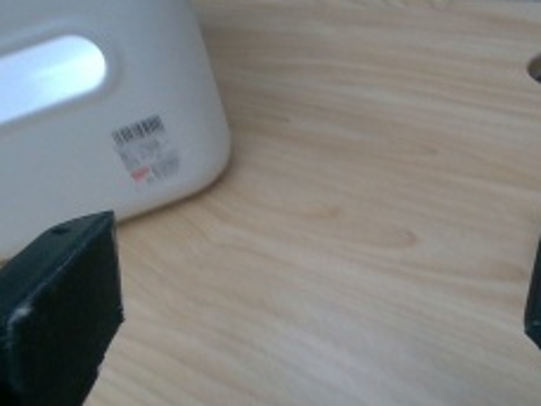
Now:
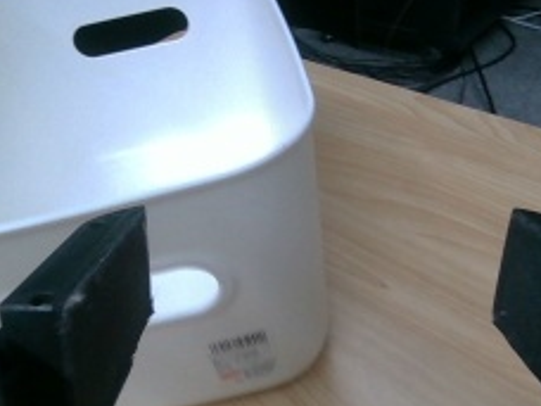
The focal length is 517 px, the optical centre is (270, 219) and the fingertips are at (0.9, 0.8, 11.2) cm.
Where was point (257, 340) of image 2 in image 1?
[155, 128]
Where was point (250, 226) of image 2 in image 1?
out of view
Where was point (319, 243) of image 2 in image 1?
[194, 27]
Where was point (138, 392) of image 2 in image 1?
[60, 196]
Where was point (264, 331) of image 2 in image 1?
[159, 116]
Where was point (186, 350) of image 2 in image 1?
[91, 140]
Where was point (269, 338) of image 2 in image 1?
[165, 126]
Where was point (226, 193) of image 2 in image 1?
out of view
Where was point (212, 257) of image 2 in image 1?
[90, 23]
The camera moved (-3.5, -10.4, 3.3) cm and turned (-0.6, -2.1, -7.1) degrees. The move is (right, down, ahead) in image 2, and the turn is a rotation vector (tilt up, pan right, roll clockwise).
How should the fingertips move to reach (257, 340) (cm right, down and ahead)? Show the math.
In image 1: (155, 128)
Lens distortion: small
Without the rotation = (155, 128) rotated by (0.6, 2.1, 7.1) degrees = (187, 111)
Shift in y = 111 − 340 = -229 px
Pixels from centre = 111 − 219 = -108 px
Depth = (focal length × move down − pixels from centre × move ahead) ÷ shift = (517 × (-10.4) − (-108) × 3.3) ÷ (-229) = (-5376.8 − (-356.4)) ÷ (-229) = -5020.4 ÷ (-229) = 21.9 cm
Right of the camera = (x − centre x) × depth ÷ focal length = (257 − 270) × 21.9 ÷ 517 = -0.6 cm
Down from the camera = (y − centre y) × depth ÷ focal length = (340 − 219) × 21.9 ÷ 517 = 5.1 cm
From the fingertips = (right, down, depth) − fingertips = (-0.6, 5.1, 21.9) − (0.9, 0.8, 11.2) = (-1.5, 4.3, 10.7) cm
Between the fingers? no
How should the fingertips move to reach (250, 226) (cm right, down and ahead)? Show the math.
In image 1: out of view, so can't triangulate
Depth by eye ≈ 17.3 cm
Right of the camera = (x − centre x) × depth ÷ focal length = (250 − 270) × 17.3 ÷ 517 = -0.7 cm
Down from the camera = (y − centre y) × depth ÷ focal length = (226 − 219) × 17.3 ÷ 517 = 0.2 cm
From the fingertips = (right, down, depth) − fingertips = (-0.7, 0.2, 17.3) − (0.9, 0.8, 11.2) = (-1.6, -0.6, 6.1) cm
Between the fingers? no
